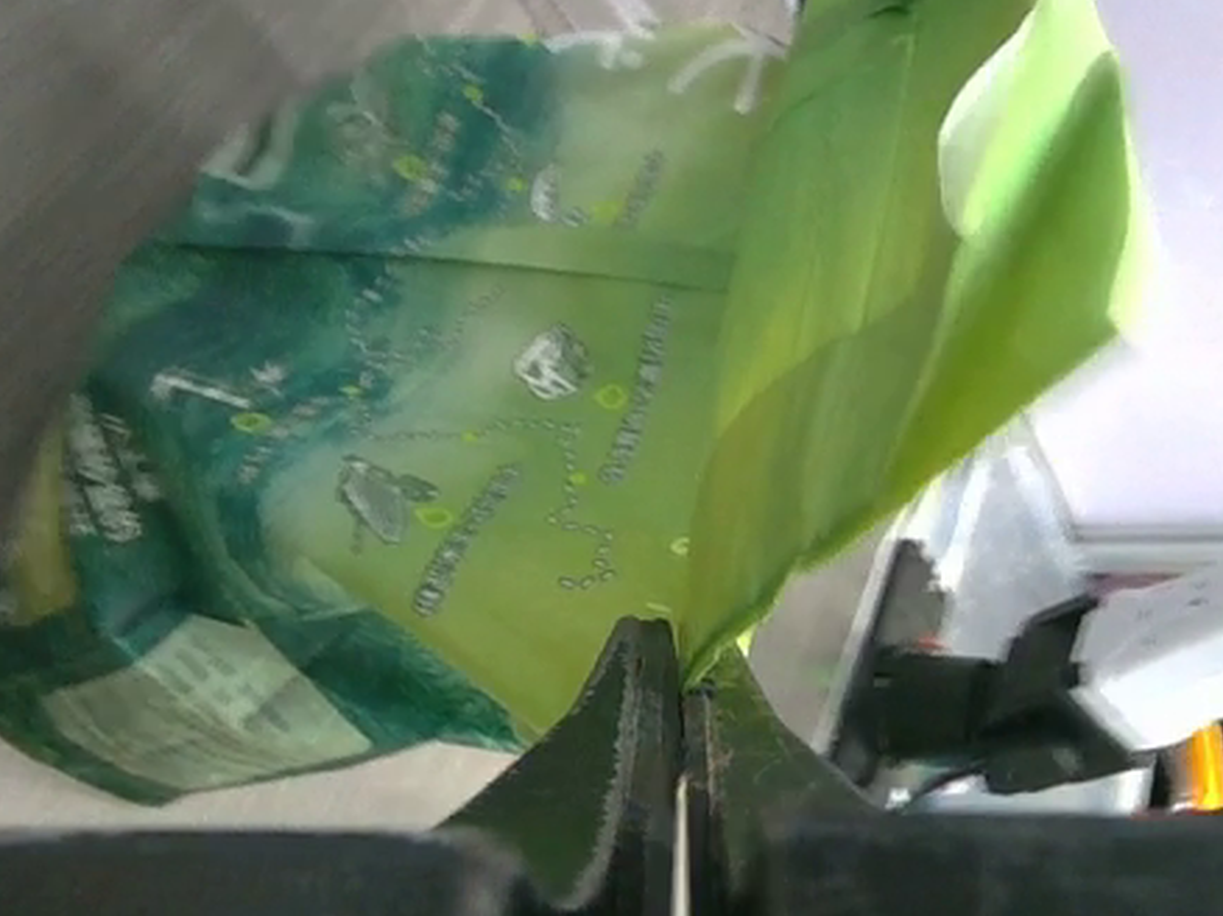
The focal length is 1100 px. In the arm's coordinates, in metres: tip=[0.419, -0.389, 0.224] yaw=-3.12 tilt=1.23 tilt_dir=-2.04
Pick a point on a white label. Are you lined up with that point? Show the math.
White label: pixel (213, 710)
Where the gripper would land, going straight down: (194, 637)
Offset right in the picture ≈ 0.006 m
Offset up in the picture ≈ -0.015 m
Picture right, in the arm's axes = (cos(yaw), sin(yaw)) = (cos(-3.12), sin(-3.12)) = (-1.000, -0.022)
Picture up, in the arm's axes = (-sin(yaw), cos(yaw)) = (0.022, -1.000)
Move = offset right × picture right + offset up × picture up = 0.006 × (-1.000, -0.022) + (-0.015) × (0.022, -1.000) = (-0.006, 0.015) m
New position = tip + move = (0.419, -0.389) + (-0.006, 0.015) = (0.413, -0.374) m
Length of the move = √((-0.006)² + 0.015²) = 0.016 m
Lined up (within 0.02 m)? 0.016 < 0.02, so yes
